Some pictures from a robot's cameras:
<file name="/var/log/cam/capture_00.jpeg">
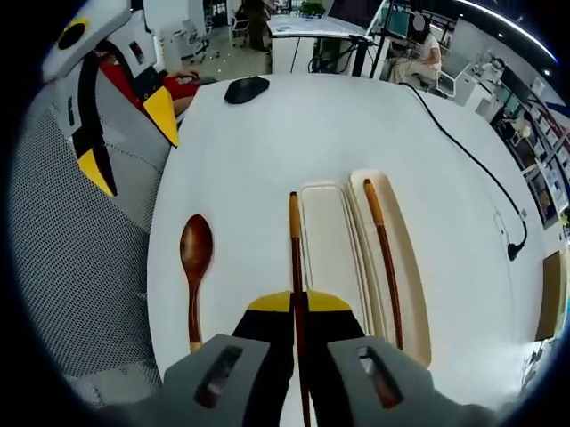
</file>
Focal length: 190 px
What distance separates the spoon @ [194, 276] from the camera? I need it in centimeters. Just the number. 15.9
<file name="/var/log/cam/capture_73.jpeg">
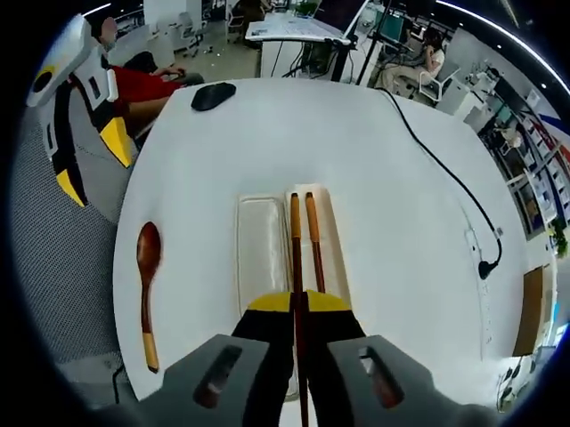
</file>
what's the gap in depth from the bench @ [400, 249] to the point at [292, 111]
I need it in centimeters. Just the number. 10.2
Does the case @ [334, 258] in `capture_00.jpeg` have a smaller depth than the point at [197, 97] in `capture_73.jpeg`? yes
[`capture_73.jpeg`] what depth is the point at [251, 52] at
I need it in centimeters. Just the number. 234.3
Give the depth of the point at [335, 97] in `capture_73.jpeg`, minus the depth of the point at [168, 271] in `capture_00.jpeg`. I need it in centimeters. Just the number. 20.5
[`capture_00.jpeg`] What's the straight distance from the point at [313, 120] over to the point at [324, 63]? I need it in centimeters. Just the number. 239.0
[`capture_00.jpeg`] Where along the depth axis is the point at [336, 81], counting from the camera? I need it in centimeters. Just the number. 37.3
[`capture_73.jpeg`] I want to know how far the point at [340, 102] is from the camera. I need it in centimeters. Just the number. 36.3
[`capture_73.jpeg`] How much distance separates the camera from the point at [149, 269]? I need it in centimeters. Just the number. 15.9
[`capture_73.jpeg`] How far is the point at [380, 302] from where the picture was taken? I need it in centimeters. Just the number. 18.3
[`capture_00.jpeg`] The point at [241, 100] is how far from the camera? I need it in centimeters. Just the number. 29.9
